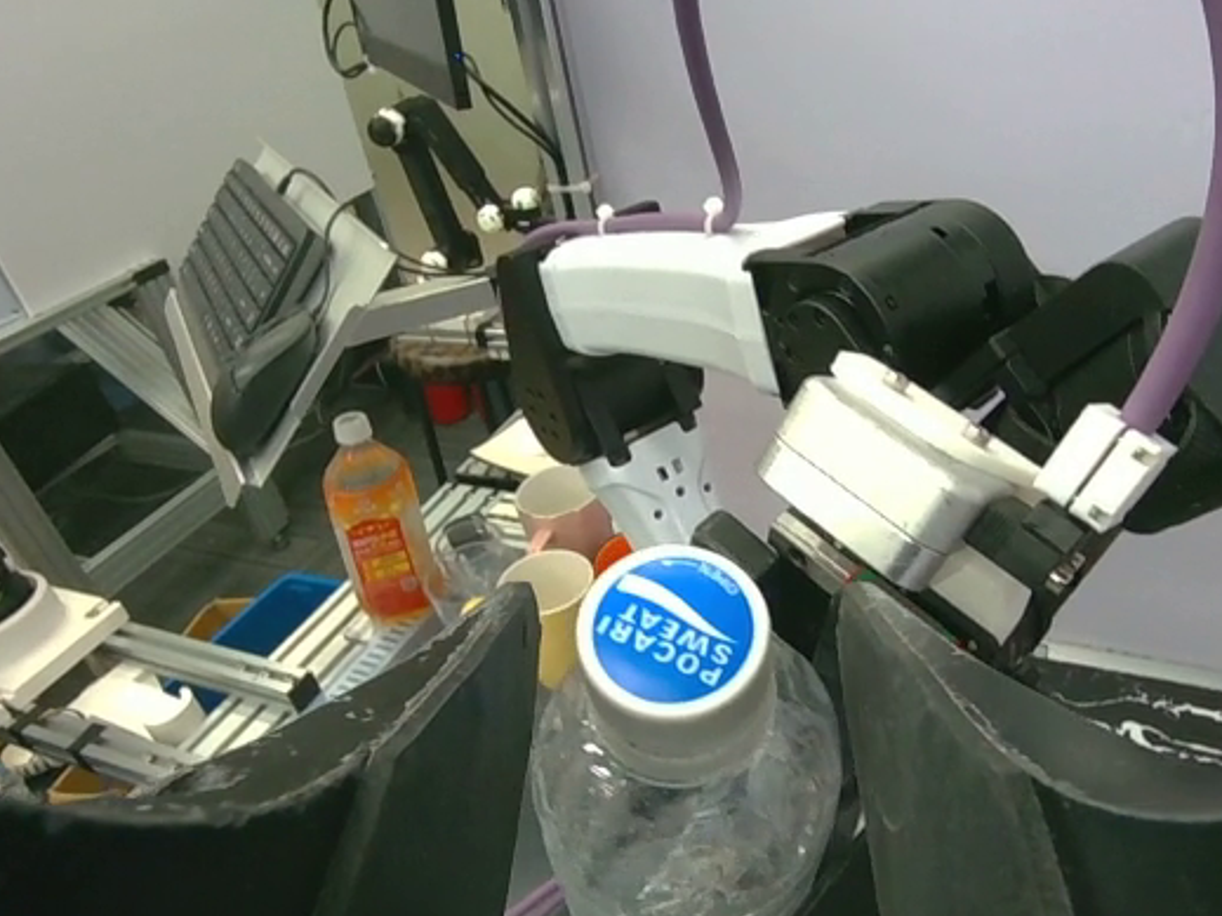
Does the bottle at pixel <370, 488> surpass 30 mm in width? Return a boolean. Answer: true
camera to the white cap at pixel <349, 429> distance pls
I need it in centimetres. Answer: 82.3 cm
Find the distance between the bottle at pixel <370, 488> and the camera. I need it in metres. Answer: 0.828 m
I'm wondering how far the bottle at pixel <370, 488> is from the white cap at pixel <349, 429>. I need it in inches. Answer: 2.2 in
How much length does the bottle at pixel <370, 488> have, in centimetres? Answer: 20.9 cm
